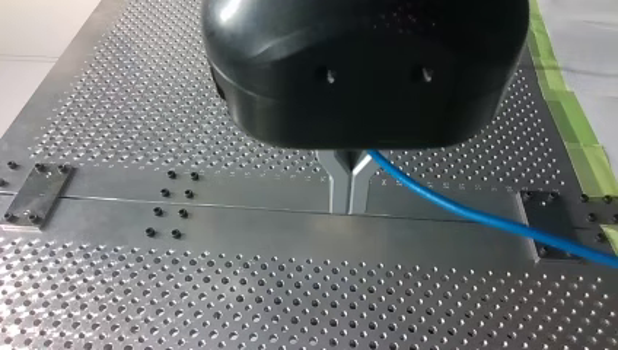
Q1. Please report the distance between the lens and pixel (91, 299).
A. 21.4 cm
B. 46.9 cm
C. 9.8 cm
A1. B.

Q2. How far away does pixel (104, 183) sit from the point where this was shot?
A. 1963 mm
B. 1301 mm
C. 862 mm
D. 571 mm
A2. D.

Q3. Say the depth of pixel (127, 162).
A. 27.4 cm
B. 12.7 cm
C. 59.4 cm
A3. C.

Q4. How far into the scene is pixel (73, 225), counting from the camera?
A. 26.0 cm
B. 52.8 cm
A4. B.

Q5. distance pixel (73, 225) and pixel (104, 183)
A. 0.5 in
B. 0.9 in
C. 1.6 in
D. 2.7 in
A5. D.

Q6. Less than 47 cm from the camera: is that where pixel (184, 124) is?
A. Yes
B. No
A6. B.

